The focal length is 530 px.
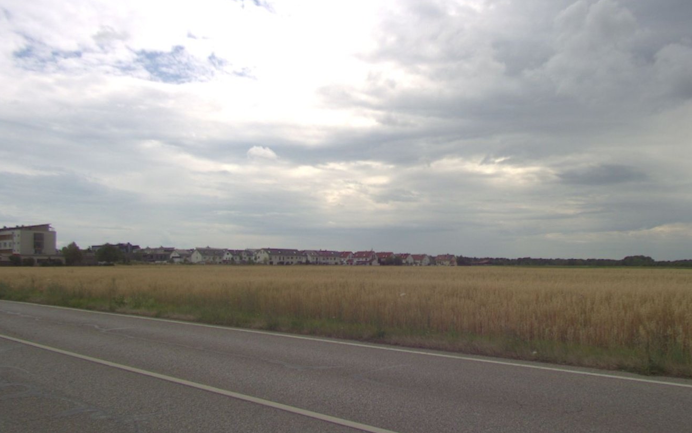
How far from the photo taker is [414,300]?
1103cm

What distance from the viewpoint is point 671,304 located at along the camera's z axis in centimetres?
864

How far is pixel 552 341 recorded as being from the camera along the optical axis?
8610 mm

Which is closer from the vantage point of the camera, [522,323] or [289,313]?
[522,323]

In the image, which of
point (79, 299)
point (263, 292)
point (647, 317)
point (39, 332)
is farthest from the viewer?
point (79, 299)

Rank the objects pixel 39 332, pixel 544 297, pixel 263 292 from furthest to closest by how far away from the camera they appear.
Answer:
pixel 263 292, pixel 39 332, pixel 544 297

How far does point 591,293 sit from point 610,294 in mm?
340

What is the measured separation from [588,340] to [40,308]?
58.0 ft

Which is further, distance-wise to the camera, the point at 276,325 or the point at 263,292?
the point at 263,292

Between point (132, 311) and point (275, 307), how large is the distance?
522cm

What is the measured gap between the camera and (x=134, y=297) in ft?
58.7

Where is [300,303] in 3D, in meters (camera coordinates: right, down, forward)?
(-1.12, 2.09, 13.05)

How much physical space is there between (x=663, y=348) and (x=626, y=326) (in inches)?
27.8

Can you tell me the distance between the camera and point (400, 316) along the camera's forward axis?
10.6 metres

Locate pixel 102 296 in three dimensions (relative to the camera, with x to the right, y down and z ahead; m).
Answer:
(-8.81, 2.81, 19.31)

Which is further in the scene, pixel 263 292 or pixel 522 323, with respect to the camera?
pixel 263 292

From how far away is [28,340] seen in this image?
1009cm

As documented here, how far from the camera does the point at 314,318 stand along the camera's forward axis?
12404 millimetres

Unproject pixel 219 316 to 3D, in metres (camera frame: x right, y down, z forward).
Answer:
(-3.09, 2.39, 12.93)

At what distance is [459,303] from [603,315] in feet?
8.91

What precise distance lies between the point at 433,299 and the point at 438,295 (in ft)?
0.59

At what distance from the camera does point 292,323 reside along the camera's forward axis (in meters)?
11.7

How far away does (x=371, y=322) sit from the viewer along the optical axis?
11.5m
